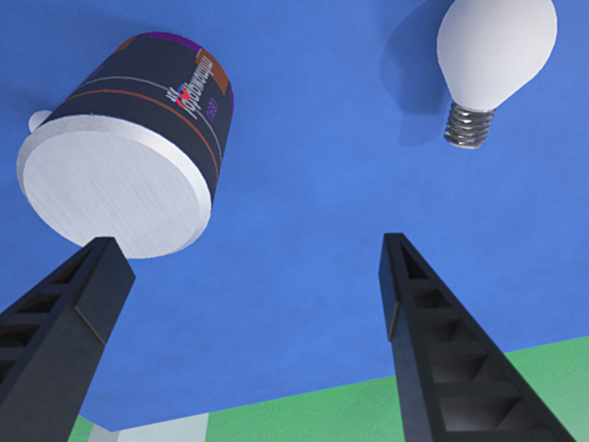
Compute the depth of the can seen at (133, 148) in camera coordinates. 14.0 cm
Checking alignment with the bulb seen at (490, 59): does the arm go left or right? Right
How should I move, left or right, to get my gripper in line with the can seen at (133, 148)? Left
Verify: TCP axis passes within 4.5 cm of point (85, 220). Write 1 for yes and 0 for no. 0
